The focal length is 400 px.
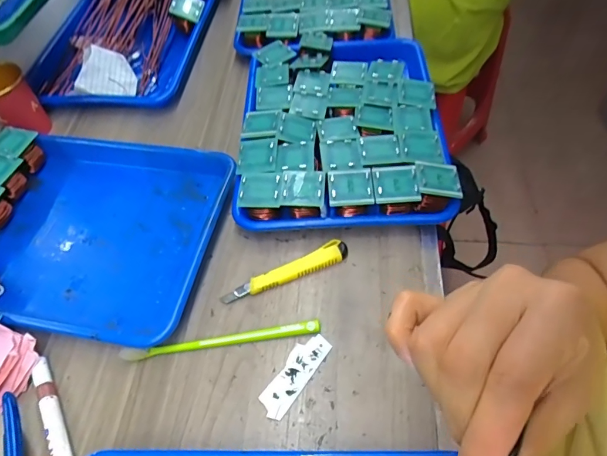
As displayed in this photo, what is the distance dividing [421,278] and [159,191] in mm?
333

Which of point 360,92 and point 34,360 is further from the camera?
point 360,92

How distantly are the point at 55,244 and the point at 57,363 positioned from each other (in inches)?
6.00

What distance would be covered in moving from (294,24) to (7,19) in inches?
14.87

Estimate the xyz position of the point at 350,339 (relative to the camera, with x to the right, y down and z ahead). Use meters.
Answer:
(0.045, 0.108, 0.384)

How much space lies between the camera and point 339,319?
0.397m

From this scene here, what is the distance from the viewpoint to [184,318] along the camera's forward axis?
0.408m

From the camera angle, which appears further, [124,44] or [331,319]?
[124,44]

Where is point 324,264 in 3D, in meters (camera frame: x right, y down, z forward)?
(0.023, 0.039, 0.426)

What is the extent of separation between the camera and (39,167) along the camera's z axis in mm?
551

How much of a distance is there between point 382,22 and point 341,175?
345mm

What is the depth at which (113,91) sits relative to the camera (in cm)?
60.4

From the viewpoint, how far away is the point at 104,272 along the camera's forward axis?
0.454m

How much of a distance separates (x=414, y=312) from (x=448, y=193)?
27.2cm

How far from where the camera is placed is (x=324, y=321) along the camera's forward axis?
395 mm

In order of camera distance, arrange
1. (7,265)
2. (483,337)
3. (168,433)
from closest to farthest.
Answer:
(483,337) → (168,433) → (7,265)

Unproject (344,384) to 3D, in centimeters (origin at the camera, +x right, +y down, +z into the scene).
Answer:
(3.8, 14.3, 36.1)

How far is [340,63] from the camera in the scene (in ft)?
1.828

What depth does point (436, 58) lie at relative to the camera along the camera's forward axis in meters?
1.120

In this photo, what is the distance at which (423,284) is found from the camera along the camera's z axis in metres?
0.410

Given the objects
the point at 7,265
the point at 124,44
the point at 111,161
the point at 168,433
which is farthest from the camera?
the point at 124,44

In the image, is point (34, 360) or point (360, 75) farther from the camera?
point (360, 75)

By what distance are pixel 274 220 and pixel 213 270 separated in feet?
0.285
